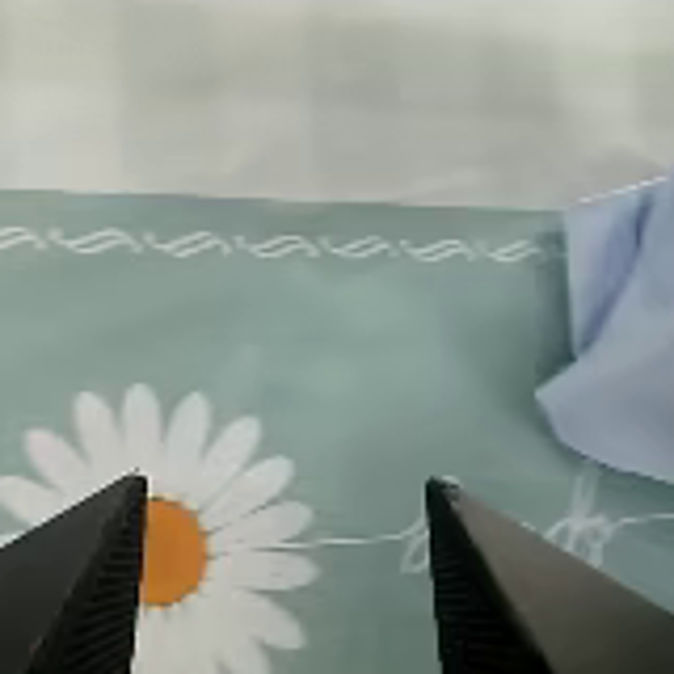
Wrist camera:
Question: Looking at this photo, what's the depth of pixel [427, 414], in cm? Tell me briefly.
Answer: 40 centimetres, roughly.

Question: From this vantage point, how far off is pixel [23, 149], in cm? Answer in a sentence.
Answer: I'd say 37 centimetres.

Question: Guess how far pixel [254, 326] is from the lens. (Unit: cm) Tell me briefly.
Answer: 38 centimetres from the camera.

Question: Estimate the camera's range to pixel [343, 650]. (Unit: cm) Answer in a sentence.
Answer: I'd say 37 centimetres.

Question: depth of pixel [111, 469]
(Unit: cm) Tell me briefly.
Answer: Roughly 35 centimetres from the viewpoint.

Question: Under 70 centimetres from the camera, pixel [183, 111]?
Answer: yes

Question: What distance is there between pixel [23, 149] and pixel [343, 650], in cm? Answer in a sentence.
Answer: It's about 22 centimetres.

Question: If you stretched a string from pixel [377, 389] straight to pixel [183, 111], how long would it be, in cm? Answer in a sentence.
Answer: I'd say 13 centimetres.

